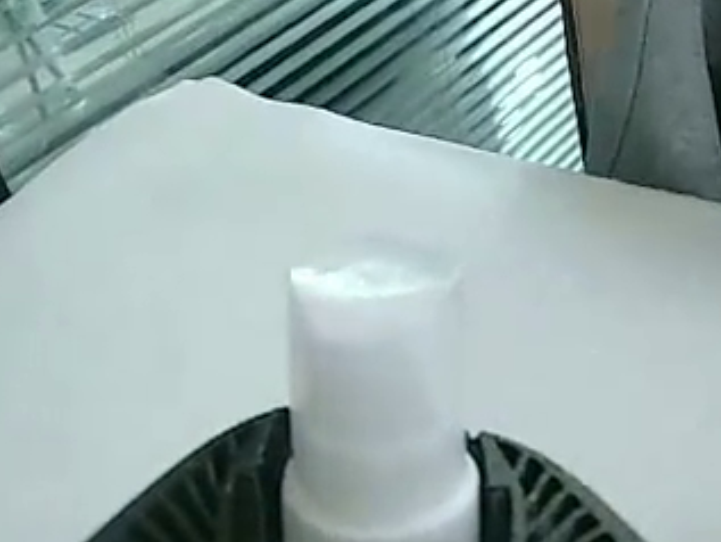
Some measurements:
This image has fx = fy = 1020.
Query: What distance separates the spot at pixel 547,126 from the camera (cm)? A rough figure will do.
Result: In camera coordinates, the spot at pixel 547,126 has a depth of 139cm.
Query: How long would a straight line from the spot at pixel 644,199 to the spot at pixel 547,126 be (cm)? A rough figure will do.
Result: The Euclidean distance from the spot at pixel 644,199 to the spot at pixel 547,126 measures 85cm.
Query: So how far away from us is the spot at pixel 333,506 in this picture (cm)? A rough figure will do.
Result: The distance from the camera to the spot at pixel 333,506 is 12cm.
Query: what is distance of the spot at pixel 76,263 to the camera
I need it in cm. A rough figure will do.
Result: Relative to the camera, the spot at pixel 76,263 sits at a depth of 64cm.
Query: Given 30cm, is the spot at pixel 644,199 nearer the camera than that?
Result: No
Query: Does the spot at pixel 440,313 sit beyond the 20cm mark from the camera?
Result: No
